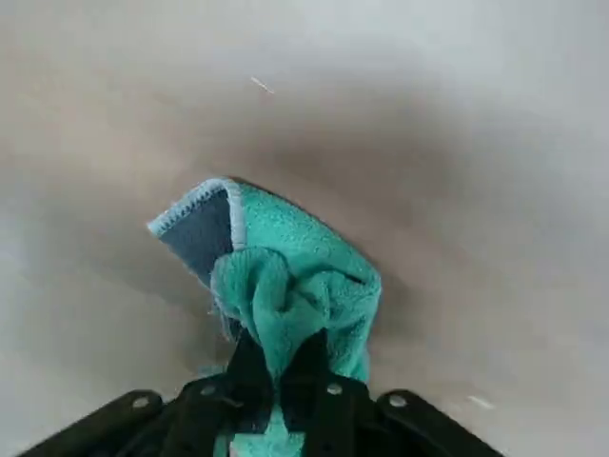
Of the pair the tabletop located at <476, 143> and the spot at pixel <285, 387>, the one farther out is the tabletop located at <476, 143>.
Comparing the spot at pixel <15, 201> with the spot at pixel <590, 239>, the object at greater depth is the spot at pixel <15, 201>.
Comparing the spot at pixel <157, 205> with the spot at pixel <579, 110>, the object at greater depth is the spot at pixel <157, 205>.
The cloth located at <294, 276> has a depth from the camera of 14.3cm.
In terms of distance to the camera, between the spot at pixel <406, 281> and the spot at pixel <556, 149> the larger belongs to the spot at pixel <406, 281>.
